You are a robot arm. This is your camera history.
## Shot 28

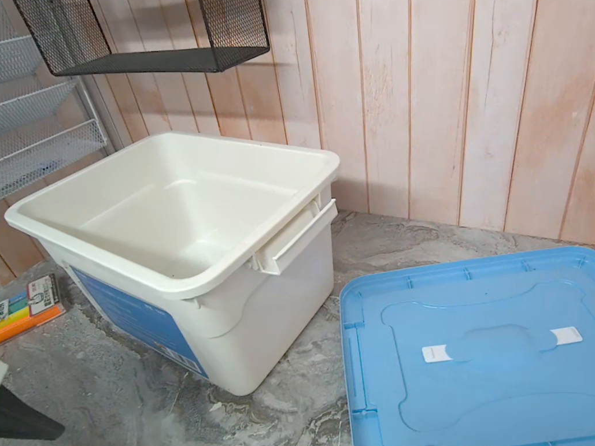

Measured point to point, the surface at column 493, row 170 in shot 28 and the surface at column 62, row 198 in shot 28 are 555 millimeters apart.
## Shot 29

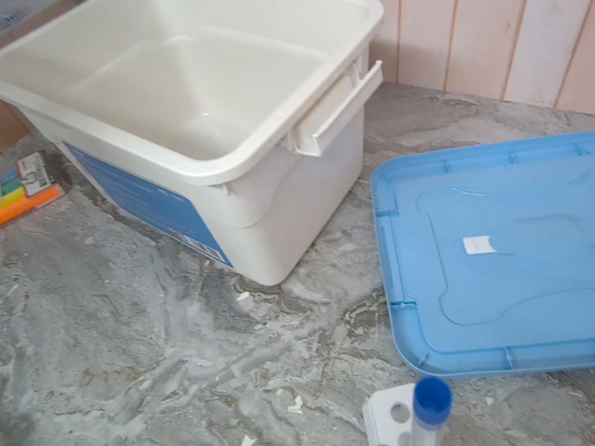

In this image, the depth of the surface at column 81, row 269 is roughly 458 millimeters.
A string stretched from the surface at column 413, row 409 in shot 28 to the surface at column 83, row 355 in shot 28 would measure 410 millimeters.
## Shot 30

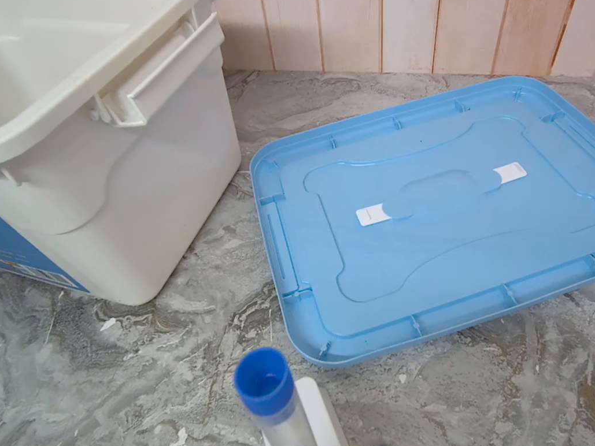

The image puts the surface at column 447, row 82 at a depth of 472 millimeters.
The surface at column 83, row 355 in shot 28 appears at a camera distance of 511 millimeters.
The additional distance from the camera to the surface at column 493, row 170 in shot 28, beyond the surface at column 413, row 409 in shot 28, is 160 millimeters.
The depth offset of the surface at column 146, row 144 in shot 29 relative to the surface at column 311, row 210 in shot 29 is -103 millimeters.
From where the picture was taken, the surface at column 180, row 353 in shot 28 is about 413 millimeters away.
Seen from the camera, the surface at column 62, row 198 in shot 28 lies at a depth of 510 millimeters.
